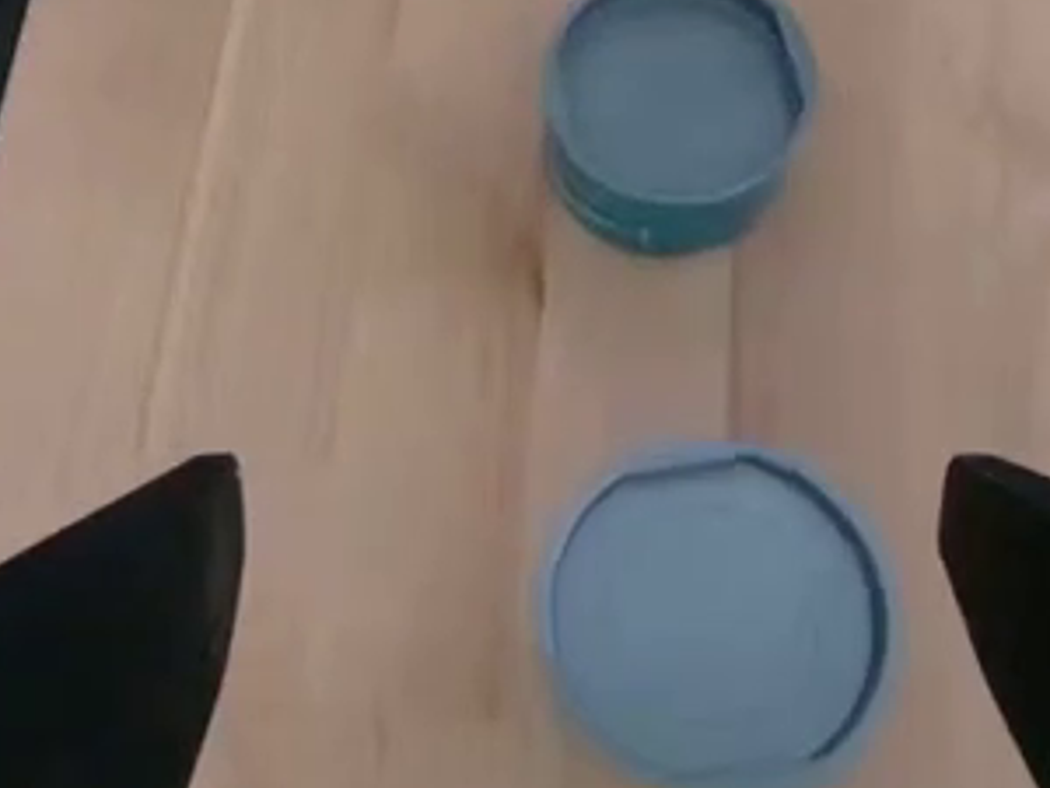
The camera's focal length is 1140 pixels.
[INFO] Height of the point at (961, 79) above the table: 0 mm
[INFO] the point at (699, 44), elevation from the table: 28 mm
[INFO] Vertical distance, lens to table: 266 mm
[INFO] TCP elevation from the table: 156 mm
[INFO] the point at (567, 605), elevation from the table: 51 mm
